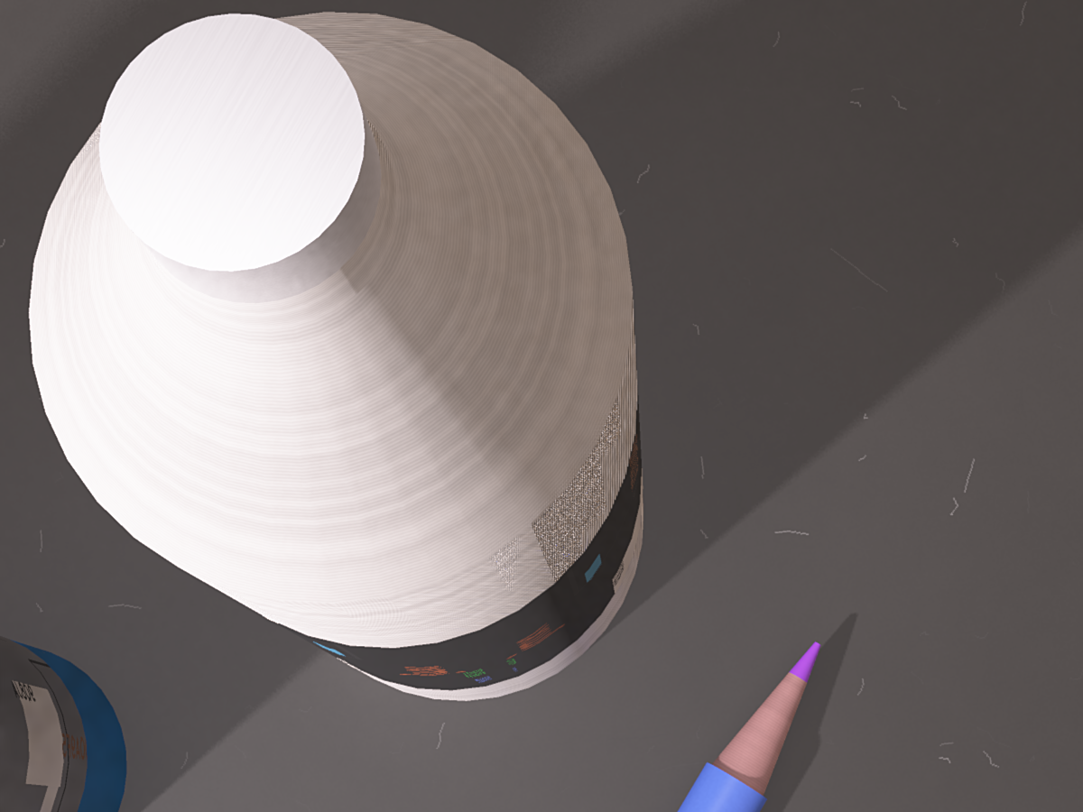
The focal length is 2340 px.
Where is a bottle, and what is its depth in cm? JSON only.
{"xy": [353, 344], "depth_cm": 29.0}
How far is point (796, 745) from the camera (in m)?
0.55
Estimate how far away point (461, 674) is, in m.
0.48
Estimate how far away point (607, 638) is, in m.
0.56
